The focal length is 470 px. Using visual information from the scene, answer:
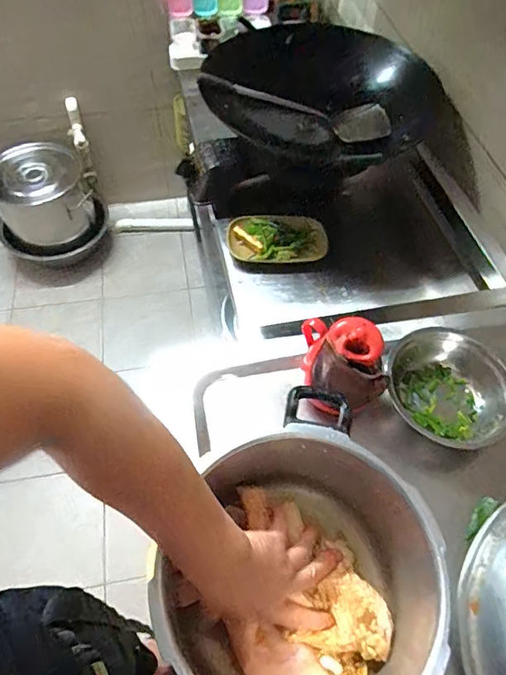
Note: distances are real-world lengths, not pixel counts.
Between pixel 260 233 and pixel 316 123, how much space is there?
0.863ft

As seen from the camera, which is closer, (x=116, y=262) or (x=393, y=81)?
(x=393, y=81)

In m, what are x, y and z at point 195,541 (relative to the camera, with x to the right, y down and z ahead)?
(-0.045, 0.161, 0.375)

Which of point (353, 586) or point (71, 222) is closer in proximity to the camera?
point (353, 586)

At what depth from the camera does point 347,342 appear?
0.543 m

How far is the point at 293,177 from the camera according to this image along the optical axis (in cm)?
107.1

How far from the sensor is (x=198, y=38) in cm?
134.4

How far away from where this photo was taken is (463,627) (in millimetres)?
494

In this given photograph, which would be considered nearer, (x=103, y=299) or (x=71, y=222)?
(x=71, y=222)

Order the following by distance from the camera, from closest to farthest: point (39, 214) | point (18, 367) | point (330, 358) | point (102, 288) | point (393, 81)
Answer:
point (18, 367)
point (330, 358)
point (393, 81)
point (39, 214)
point (102, 288)

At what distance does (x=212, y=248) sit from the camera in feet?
5.896

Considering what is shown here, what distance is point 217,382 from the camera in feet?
2.121

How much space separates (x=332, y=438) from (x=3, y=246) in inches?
70.29

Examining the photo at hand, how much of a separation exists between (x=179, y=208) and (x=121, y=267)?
343mm

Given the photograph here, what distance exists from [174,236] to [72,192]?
0.449m

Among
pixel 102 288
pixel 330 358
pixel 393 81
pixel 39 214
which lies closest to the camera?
pixel 330 358

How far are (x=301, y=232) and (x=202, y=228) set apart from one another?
0.919 m

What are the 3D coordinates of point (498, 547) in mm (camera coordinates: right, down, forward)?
(270, 230, 519)

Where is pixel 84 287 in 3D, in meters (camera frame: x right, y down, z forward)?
(-0.645, -0.192, 1.816)

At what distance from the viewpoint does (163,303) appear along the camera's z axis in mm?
1865

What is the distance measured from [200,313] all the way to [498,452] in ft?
4.233

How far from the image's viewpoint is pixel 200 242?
1860 mm

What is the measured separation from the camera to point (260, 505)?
0.501m
